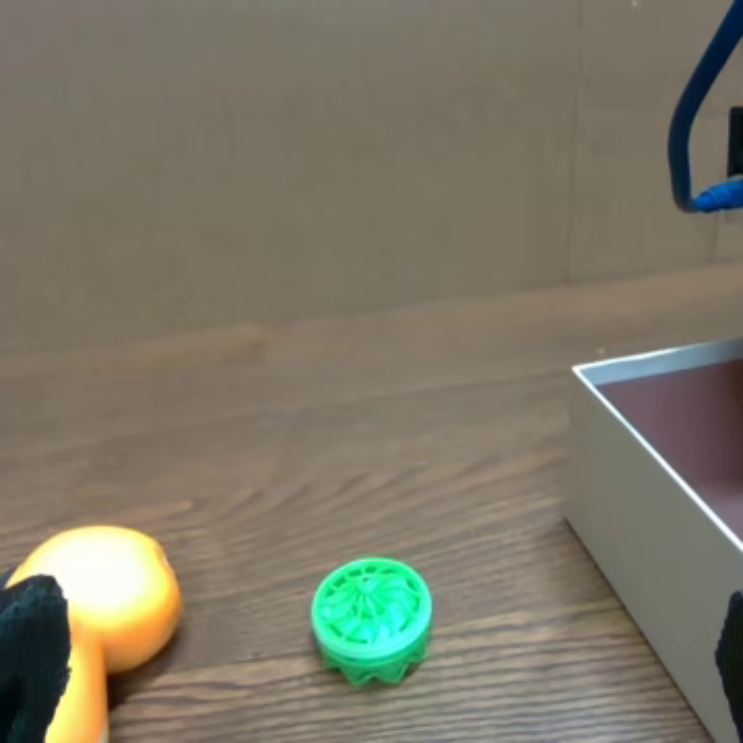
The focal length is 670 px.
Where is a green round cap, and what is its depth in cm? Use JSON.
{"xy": [370, 599], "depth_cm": 28.5}
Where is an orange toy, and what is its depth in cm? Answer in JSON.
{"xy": [104, 560], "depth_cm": 27.2}
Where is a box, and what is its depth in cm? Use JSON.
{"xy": [682, 517], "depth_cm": 23.8}
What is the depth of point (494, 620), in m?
0.300
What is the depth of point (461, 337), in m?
0.543
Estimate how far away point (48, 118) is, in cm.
49.4
